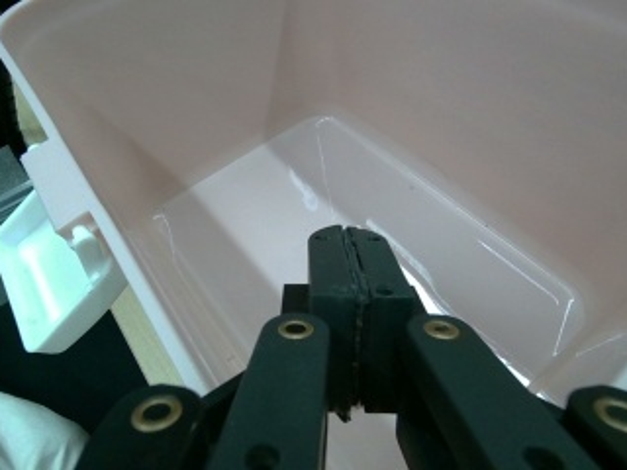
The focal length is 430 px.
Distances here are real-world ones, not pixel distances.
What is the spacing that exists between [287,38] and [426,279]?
6.05 inches

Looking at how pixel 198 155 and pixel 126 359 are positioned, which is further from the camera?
pixel 126 359

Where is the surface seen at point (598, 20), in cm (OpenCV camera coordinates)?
(8.8, -6.6, 13.2)

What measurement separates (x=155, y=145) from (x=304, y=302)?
0.594ft

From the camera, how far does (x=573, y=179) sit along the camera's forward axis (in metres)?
0.173

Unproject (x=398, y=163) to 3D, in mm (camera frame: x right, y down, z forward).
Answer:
(52, -44, 261)

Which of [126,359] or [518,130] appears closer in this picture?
[518,130]

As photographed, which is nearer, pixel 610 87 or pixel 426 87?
pixel 610 87

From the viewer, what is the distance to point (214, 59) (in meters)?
0.222

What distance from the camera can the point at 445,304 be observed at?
0.685ft

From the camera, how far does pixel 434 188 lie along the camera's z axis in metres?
0.247

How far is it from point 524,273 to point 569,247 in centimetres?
2.5

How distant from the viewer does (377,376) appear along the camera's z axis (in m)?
0.081

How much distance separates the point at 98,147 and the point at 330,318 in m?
0.178

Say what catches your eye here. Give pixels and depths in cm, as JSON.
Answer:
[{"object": "box", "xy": [481, 128], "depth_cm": 19.9}]

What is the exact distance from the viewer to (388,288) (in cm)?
8.2

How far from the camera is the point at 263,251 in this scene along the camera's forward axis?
0.238m

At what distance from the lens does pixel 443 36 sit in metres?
0.186
